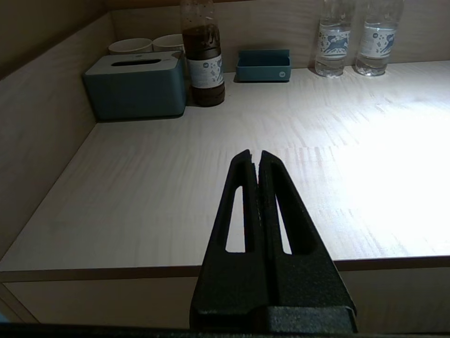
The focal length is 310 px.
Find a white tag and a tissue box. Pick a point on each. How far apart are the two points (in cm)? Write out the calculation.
White tag: at (205, 69), depth ≈ 53.5 cm
Tissue box: at (134, 85), depth ≈ 51.4 cm
Offset across the image ≈ 12.2 cm
Depth offset = 53.5 − 51.4 = 2.1 cm
Total distance = √(offset across the image² + depth offset²) = √(12.2² + 2.1²) = 12.4 cm
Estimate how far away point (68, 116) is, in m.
0.468
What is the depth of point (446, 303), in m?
0.357
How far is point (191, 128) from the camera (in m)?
0.524
